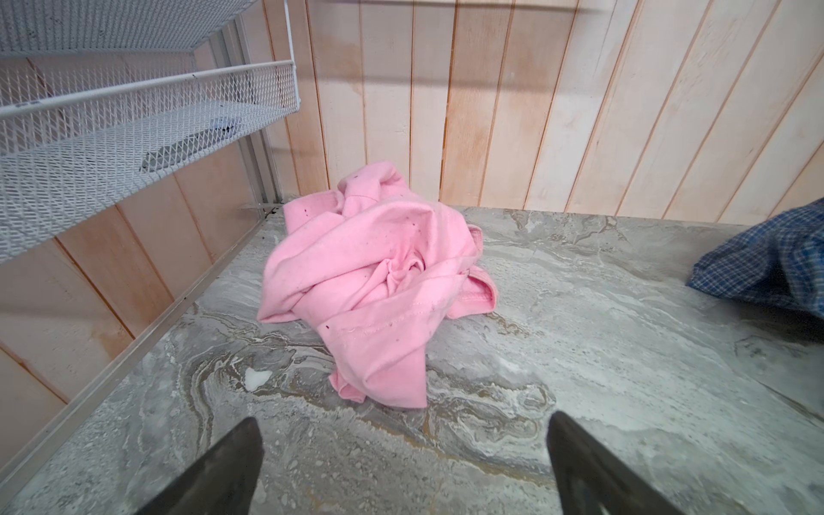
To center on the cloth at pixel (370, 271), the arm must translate left.
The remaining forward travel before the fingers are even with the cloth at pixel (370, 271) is 147 millimetres.
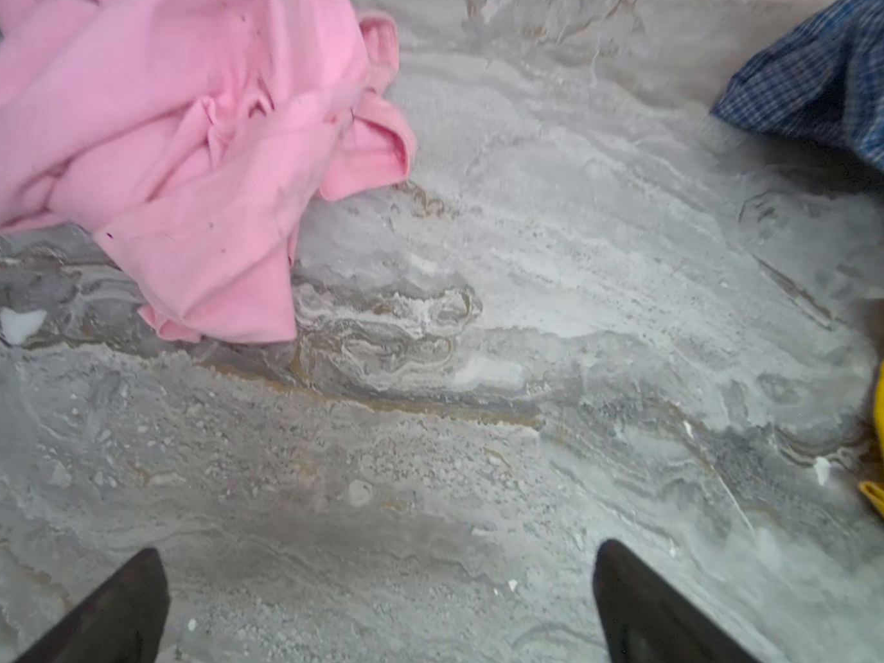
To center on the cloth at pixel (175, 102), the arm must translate left.
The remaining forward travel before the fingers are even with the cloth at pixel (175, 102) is 146 millimetres.
